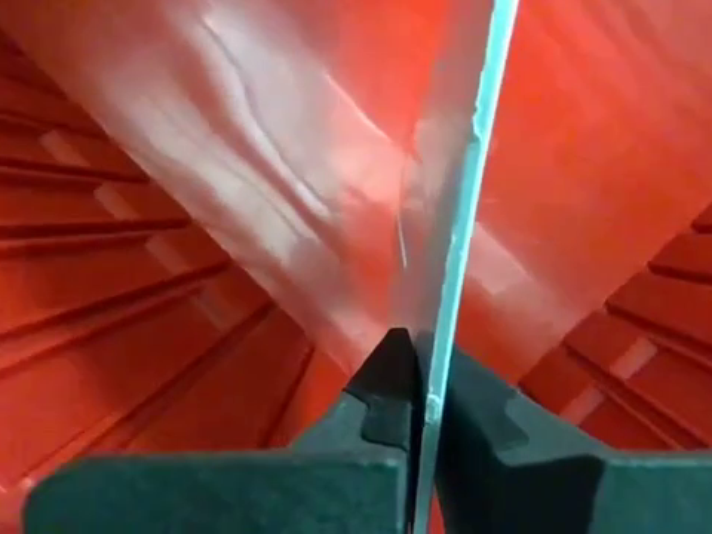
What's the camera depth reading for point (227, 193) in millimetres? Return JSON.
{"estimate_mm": 261}
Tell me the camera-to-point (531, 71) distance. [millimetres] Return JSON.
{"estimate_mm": 248}
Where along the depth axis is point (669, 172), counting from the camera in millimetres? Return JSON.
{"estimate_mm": 250}
